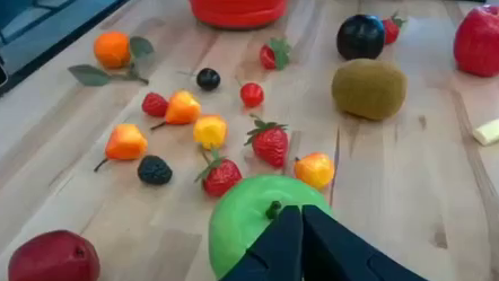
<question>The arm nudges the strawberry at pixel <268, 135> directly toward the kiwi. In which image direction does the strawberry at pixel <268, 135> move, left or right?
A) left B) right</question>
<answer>B</answer>
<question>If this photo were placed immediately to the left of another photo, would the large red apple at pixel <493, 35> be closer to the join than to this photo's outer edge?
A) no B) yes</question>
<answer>B</answer>
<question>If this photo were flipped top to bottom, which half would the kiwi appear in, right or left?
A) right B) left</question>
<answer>A</answer>
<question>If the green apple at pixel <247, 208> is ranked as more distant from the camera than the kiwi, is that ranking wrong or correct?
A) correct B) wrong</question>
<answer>B</answer>
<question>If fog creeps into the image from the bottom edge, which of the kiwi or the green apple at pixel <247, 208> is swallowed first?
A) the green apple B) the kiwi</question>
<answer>A</answer>
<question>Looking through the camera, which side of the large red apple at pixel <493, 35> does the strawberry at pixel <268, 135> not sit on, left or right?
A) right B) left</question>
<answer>A</answer>
